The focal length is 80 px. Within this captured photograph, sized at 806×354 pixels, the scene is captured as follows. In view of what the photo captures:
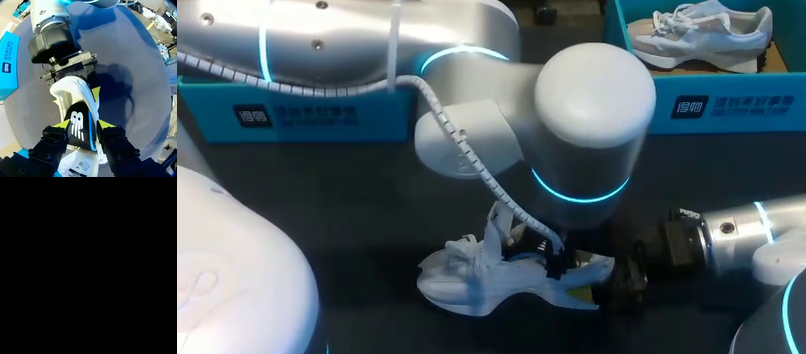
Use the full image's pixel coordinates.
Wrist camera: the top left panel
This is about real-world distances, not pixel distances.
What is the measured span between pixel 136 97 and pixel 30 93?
38.5cm

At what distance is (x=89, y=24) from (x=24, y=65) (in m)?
0.334

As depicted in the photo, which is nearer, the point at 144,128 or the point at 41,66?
the point at 144,128

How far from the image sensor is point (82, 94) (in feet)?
0.416

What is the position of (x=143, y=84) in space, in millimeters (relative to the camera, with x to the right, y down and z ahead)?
(169, -12, 197)

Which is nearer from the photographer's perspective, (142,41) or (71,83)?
(71,83)

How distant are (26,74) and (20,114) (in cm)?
21.9

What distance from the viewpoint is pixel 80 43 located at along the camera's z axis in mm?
222

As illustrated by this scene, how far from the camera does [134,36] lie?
195 millimetres

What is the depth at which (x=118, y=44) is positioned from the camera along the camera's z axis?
206 mm

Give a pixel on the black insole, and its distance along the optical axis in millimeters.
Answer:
(78, 127), 118 millimeters

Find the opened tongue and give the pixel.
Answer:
(78, 166)

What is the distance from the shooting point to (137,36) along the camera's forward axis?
193 mm

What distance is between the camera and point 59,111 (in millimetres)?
237

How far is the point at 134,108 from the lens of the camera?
202 mm

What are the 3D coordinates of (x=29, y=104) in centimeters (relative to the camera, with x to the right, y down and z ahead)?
(-25.2, 6.8, 25.8)

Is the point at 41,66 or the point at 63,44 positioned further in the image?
the point at 41,66

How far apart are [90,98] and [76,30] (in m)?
0.247

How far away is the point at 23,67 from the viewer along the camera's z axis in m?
0.262
